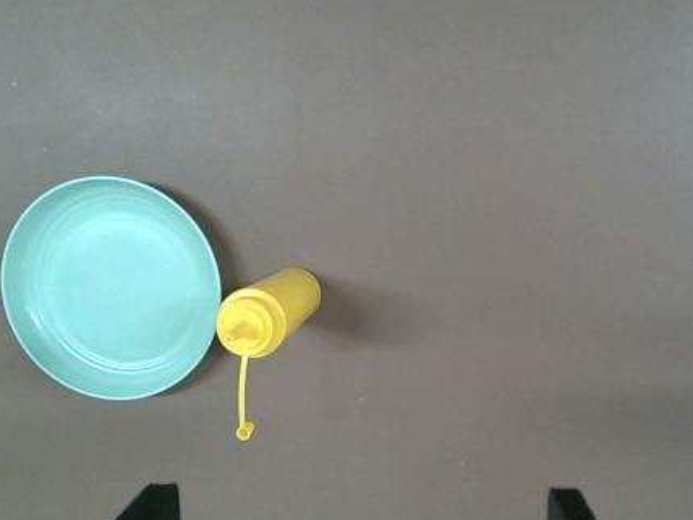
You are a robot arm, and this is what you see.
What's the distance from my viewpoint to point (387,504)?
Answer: 578 mm.
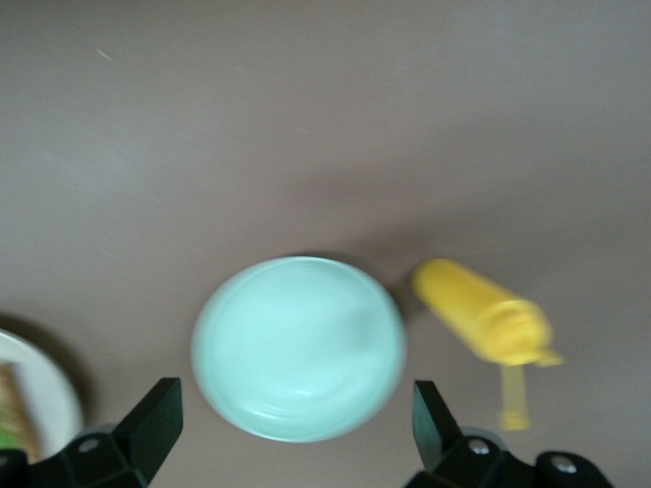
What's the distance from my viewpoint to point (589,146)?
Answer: 400 mm.
